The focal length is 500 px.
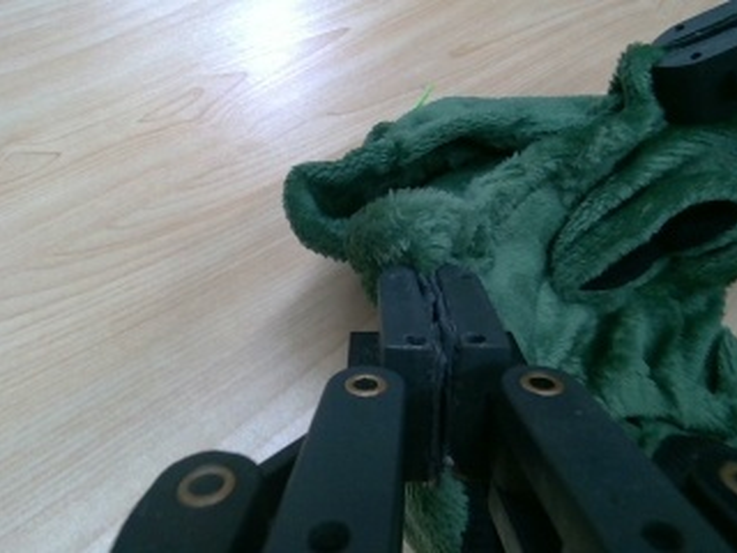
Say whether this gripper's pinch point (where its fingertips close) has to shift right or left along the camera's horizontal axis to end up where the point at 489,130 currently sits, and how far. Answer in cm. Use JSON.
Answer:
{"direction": "right", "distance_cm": 2.7}

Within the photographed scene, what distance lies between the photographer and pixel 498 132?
0.156 metres

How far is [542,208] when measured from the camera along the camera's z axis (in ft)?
0.475

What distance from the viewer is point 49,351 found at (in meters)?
0.181

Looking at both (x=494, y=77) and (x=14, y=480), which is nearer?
(x=14, y=480)

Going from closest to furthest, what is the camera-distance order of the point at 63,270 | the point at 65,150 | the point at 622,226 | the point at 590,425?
the point at 590,425
the point at 622,226
the point at 63,270
the point at 65,150

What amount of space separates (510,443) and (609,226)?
10.4 cm

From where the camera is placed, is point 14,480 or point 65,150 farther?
point 65,150

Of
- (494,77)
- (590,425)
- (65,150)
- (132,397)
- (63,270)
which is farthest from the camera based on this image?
(494,77)

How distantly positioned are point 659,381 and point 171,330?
17.4cm

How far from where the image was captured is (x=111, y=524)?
156mm

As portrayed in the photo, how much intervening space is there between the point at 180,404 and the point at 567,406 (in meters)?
0.146

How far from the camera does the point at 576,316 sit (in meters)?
0.160

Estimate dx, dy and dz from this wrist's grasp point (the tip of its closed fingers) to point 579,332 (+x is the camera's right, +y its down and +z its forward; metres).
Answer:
(0.057, 0.011, 0.047)

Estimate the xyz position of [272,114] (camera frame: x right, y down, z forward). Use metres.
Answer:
(-0.048, -0.082, 0.254)

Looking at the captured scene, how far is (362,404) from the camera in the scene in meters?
0.069

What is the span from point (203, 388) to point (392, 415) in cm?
13.2

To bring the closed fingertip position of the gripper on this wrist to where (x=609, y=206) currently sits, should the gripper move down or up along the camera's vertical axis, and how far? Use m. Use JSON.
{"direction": "up", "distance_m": 0.028}

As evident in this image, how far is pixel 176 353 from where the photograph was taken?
18.5 cm

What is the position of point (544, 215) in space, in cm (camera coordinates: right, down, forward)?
(5.2, -1.8, 14.5)

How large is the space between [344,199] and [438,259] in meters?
0.059

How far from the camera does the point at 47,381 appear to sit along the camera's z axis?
17.5 centimetres

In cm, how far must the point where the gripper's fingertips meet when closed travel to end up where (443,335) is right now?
3.0

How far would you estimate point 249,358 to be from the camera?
7.37 inches

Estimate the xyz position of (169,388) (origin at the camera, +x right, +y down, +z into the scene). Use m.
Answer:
(-0.071, 0.040, 0.179)

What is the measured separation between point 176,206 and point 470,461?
18.1 centimetres
